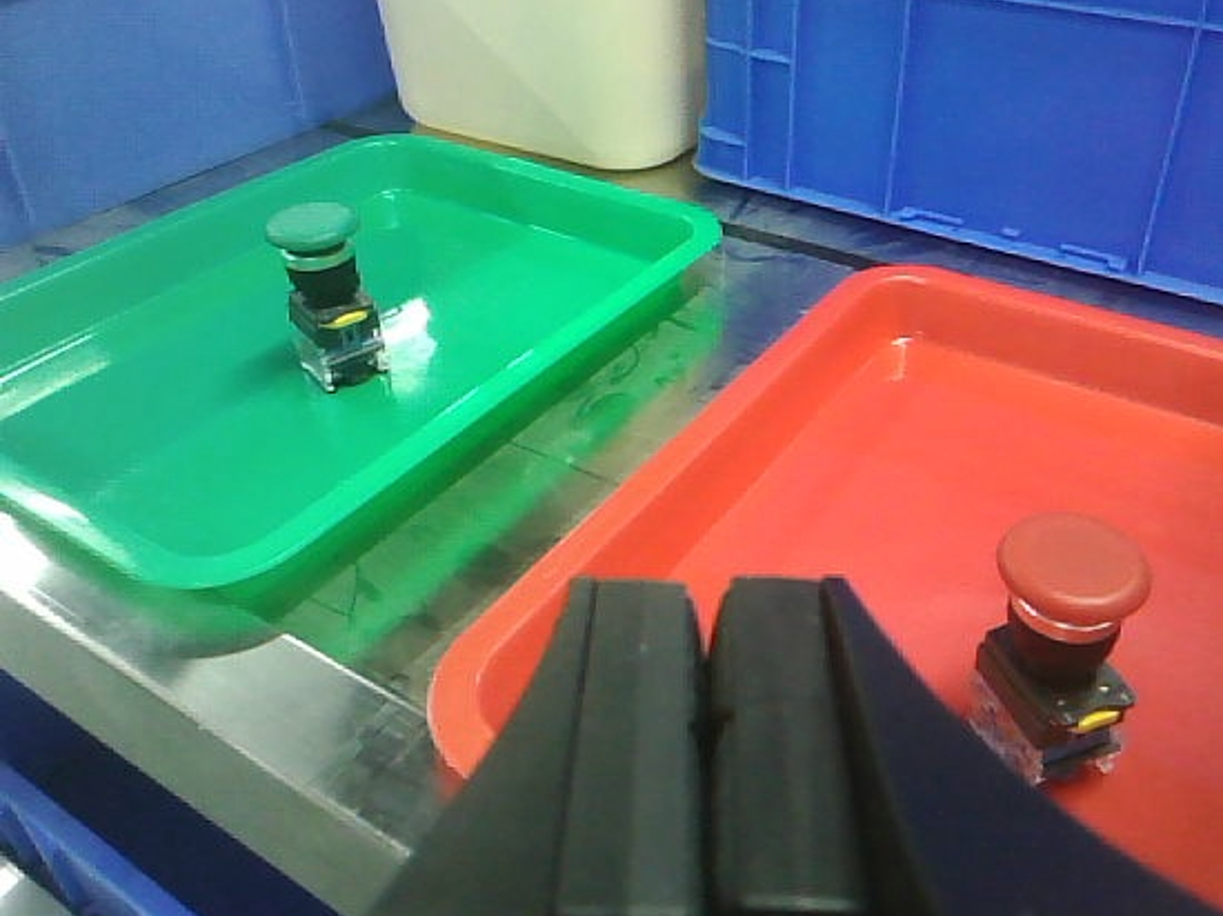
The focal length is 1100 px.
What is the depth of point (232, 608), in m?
0.36
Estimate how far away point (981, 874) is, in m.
0.07
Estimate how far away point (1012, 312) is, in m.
0.49
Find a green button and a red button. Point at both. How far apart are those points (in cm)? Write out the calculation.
Green button: at (307, 225), depth ≈ 45.9 cm
Red button: at (1064, 563), depth ≈ 28.8 cm
Gap across the image ≈ 28.2 cm
Depth gap = 45.9 − 28.8 = 17.1 cm
Total distance = √(gap across the image² + depth gap²) = √(28.2² + 17.1²) = 33.0 cm
